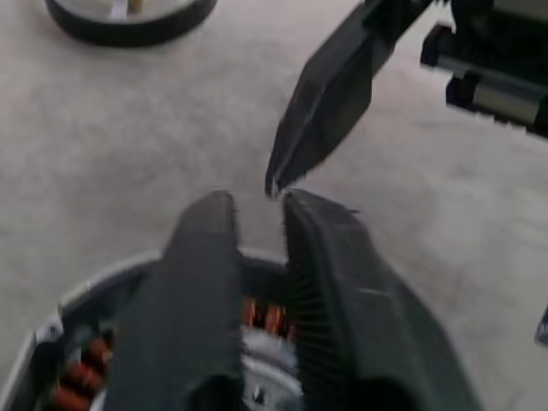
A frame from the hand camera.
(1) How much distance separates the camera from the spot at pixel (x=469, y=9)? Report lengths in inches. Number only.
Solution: 6.2
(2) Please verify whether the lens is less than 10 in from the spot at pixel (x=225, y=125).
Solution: yes
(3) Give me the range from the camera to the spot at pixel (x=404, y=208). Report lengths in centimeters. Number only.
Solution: 20.2
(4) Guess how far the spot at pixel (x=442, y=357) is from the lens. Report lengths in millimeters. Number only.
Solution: 67
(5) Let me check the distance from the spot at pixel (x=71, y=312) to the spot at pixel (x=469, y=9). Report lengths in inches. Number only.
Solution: 5.2
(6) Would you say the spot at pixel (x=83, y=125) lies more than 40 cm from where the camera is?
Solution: no
